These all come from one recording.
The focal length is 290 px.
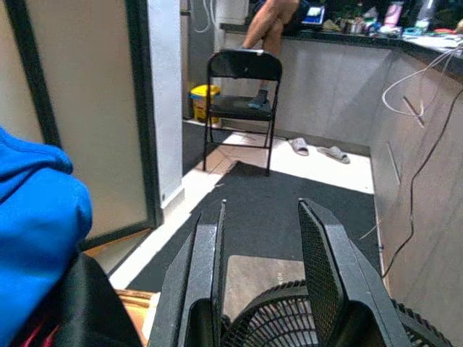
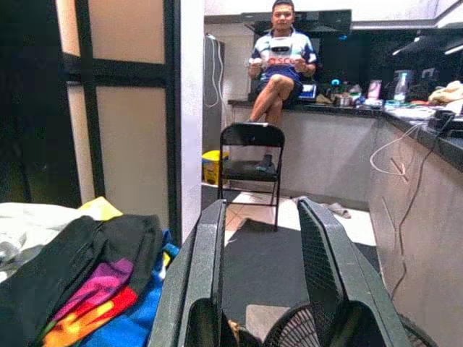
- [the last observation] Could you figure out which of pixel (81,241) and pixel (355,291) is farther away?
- Pixel (81,241)
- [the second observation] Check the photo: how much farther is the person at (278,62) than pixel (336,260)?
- 1.88 m
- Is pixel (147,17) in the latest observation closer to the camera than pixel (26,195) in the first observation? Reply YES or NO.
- NO
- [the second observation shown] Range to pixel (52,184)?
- 0.50 m
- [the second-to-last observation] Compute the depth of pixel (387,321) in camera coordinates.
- 0.06 m
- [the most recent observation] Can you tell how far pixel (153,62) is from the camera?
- 1.04 m
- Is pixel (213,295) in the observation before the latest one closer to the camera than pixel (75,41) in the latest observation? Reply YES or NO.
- YES
